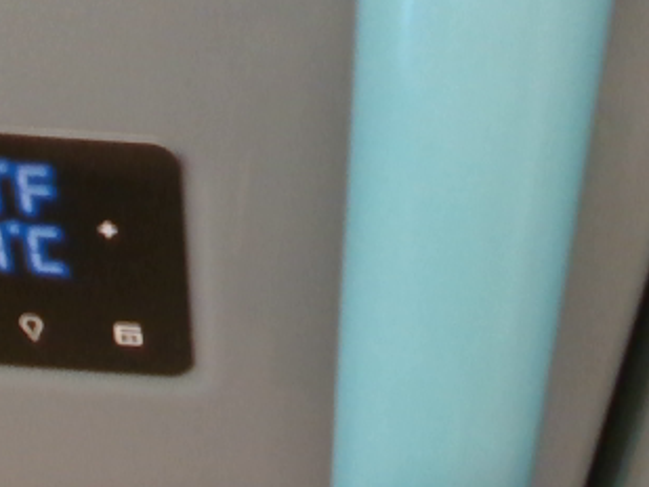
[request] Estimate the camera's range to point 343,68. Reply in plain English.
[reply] I'd estimate 13.6cm.
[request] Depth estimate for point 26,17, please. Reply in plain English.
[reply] It's 13.7cm away.
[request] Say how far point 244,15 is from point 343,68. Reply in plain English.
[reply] Looks like 1.2cm.
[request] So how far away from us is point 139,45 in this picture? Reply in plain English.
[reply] I'd say 13.6cm.
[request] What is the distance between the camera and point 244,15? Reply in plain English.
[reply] Looks like 13.3cm.
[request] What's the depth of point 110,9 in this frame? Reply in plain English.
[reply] The camera is 13.5cm from point 110,9.
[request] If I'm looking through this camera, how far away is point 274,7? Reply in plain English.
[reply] About 13.3cm.
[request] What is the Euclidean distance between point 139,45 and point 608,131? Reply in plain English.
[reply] 4.9cm
